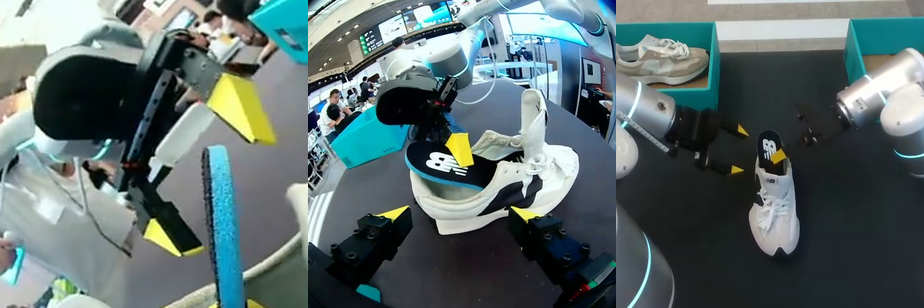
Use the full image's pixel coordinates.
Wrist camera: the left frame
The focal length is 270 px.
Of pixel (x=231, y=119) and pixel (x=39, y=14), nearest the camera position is pixel (x=231, y=119).
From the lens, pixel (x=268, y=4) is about 47.2 cm away.
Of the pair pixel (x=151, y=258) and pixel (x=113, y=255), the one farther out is pixel (x=113, y=255).
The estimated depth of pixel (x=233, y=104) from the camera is 12.7 cm.
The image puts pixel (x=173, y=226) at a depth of 18.2 cm.
